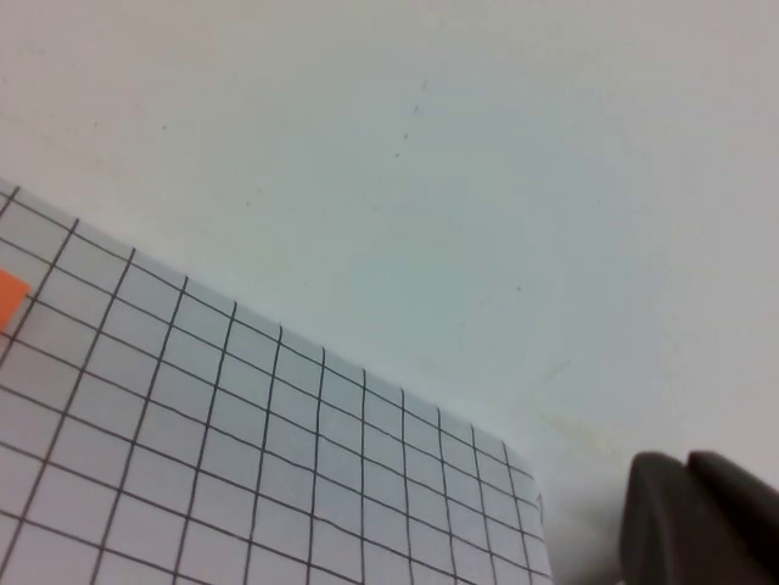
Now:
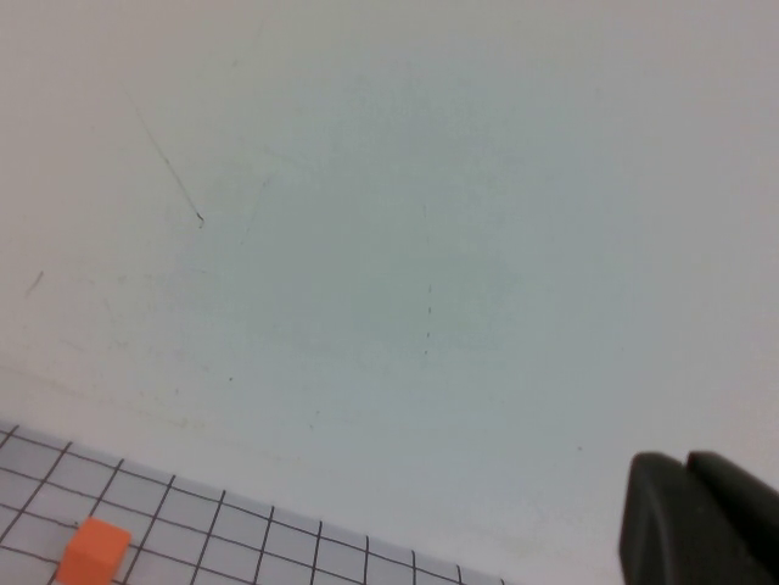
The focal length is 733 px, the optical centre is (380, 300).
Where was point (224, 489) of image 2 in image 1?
[134, 247]
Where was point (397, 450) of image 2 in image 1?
[337, 251]
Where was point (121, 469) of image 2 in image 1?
[15, 200]
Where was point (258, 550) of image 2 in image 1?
[167, 323]
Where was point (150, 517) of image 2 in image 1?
[47, 264]
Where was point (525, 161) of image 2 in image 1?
out of view
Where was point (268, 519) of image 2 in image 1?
[180, 291]
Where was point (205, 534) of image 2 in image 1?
[109, 295]
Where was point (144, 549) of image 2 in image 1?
[39, 300]
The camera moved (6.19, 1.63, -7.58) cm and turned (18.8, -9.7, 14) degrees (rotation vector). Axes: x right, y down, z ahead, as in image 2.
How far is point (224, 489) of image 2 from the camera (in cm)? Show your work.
Match in image 1: (134, 247)
Lens distortion: small
With the camera's turn undone = (134, 247) rotated by (-18.8, 9.7, -14) degrees = (283, 534)
Shift in x = 283 - 224 = 59 px
Pixels from centre = 283 - 380 = -97 px
Depth = (focal length * move right - pixels from centre * move ahead) / shift = (733 * 6.19 - (-97) * (-7.58)) / 59 = (4537.27 - 735.26) / 59 = 3802.01 / 59 = 64.4 cm
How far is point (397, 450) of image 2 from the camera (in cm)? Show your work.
Match in image 1: (337, 251)
Lens distortion: small
With the camera's turn undone = (337, 251) rotated by (-18.8, 9.7, -14) degrees = (481, 491)
Shift in x = 481 - 397 = 84 px
Pixels from centre = 481 - 380 = 101 px
Depth = (focal length * move right - pixels from centre * move ahead) / shift = (733 * 6.19 - 101 * (-7.58)) / 84 = (4537.27 - (-765.58)) / 84 = 5302.85 / 84 = 63.1 cm
